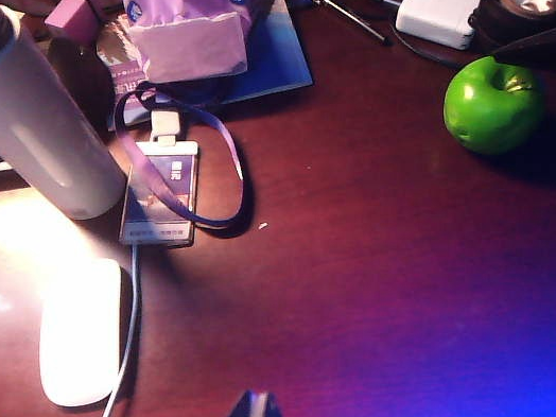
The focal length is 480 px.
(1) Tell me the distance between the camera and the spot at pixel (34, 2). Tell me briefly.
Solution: Somewhere near 0.576 m.
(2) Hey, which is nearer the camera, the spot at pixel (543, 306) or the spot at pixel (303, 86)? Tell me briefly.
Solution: The spot at pixel (543, 306) is in front.
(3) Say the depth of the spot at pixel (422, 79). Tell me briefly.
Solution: Somewhere near 0.482 m.
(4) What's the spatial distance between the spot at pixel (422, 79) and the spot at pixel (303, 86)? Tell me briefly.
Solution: Close to 0.121 m.
